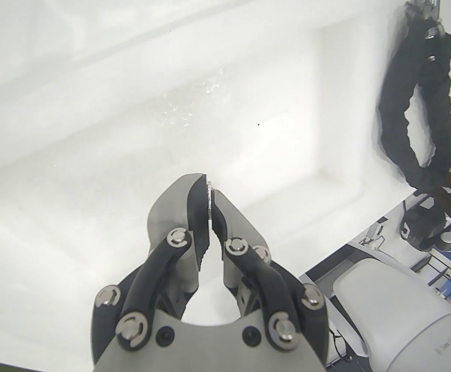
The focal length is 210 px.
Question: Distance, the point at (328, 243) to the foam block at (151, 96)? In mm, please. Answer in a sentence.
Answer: The actual distance between the point at (328, 243) and the foam block at (151, 96) is close to 327 mm.

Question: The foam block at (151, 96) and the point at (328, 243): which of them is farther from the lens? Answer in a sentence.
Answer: Out of the foam block at (151, 96) and the point at (328, 243), the one further from the camera is the point at (328, 243).

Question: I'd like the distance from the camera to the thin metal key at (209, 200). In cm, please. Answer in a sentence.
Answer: The estimated depth of the thin metal key at (209, 200) from the camera is 13.0 cm.

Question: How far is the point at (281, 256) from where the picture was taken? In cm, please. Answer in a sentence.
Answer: From the lens, the point at (281, 256) is about 29.0 cm away.

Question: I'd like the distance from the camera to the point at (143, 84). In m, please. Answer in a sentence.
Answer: In camera coordinates, the point at (143, 84) has a depth of 0.112 m.

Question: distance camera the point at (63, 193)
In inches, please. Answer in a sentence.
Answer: The point at (63, 193) sits 4.6 in from the camera.

